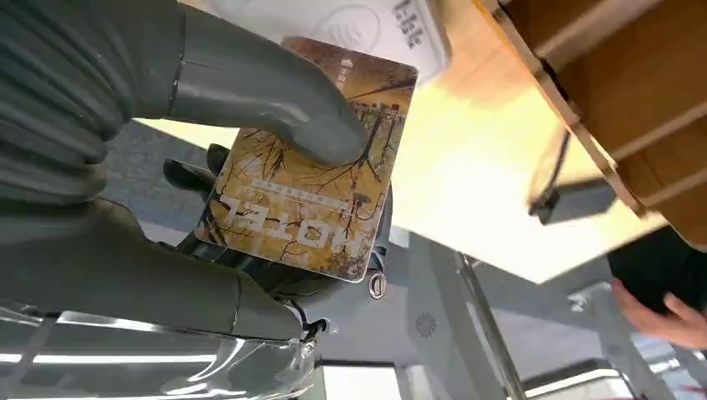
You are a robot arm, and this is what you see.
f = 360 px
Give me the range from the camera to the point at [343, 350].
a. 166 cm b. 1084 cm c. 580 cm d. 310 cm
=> d.
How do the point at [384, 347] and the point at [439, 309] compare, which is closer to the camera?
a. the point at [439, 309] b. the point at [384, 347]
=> a.
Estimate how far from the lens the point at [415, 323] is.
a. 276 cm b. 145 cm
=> b.
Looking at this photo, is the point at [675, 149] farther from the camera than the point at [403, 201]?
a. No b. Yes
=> a.
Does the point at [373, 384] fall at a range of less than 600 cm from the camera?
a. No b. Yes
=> b.
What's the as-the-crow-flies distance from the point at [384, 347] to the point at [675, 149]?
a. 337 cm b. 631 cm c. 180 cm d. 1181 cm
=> a.
